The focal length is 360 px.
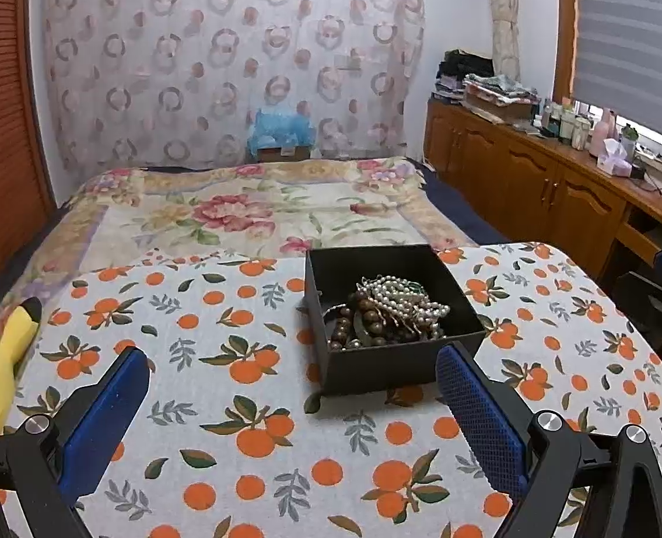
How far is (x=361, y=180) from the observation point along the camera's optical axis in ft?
4.603

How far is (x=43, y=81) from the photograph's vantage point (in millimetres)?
1374

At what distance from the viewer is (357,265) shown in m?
0.351

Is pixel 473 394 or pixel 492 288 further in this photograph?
pixel 492 288

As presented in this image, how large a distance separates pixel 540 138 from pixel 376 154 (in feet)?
3.482

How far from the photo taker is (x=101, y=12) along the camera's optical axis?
4.244ft

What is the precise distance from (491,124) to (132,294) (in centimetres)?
183.8

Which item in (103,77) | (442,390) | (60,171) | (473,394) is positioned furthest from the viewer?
(60,171)

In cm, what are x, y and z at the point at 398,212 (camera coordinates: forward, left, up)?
(118.5, -23.0, 18.7)

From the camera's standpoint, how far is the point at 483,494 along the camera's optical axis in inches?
8.00

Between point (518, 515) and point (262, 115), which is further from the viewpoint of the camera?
point (262, 115)

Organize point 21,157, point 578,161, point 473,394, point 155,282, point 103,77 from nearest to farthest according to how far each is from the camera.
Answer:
point 473,394 → point 155,282 → point 21,157 → point 578,161 → point 103,77

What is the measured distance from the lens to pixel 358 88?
6.472 ft

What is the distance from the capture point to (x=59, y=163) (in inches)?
66.56

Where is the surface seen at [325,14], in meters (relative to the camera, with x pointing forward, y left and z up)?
(1.686, -0.007, 1.454)

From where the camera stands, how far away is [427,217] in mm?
1171

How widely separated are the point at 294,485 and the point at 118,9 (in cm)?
222.7

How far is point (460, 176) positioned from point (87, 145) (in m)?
2.264

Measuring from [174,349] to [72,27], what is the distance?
2.162m

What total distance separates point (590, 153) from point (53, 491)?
1927 mm

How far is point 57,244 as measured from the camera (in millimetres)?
781

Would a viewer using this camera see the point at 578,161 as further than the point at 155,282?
Yes

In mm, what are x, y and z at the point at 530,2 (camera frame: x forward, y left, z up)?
(1446, -1255, 1533)
